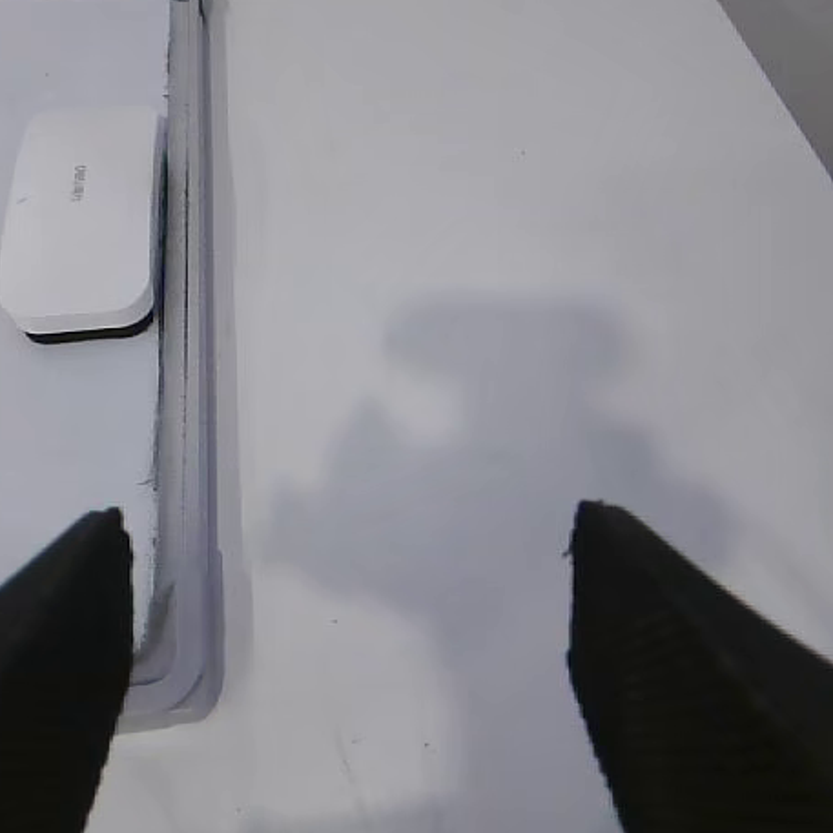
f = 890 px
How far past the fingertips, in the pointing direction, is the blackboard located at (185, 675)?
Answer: about 125 mm
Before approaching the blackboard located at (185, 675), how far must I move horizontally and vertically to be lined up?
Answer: 50 mm to the left / 134 mm down
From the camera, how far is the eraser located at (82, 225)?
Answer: about 376 mm
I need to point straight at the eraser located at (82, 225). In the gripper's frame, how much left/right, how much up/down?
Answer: 106 mm to the left / 24 mm down
